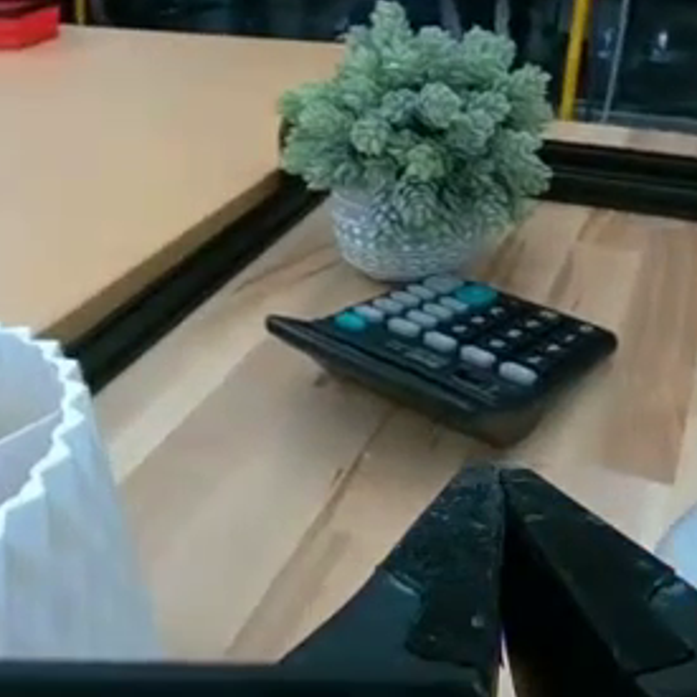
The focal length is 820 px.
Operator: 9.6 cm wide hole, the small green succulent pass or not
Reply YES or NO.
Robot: NO
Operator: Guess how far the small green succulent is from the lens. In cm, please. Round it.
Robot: 42
